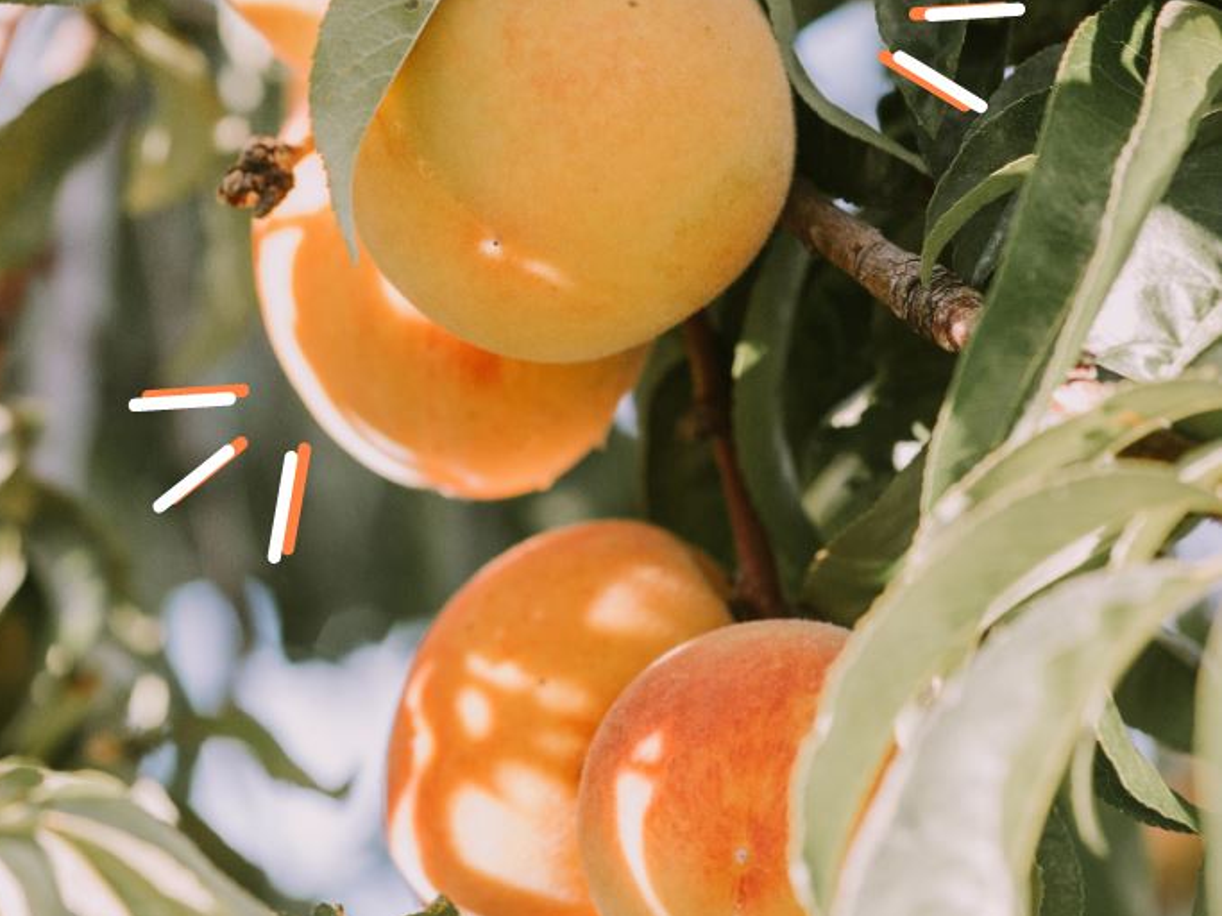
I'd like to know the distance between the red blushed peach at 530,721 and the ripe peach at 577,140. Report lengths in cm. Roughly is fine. 11
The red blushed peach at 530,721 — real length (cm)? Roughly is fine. 7
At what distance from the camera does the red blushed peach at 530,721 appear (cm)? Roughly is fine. 48
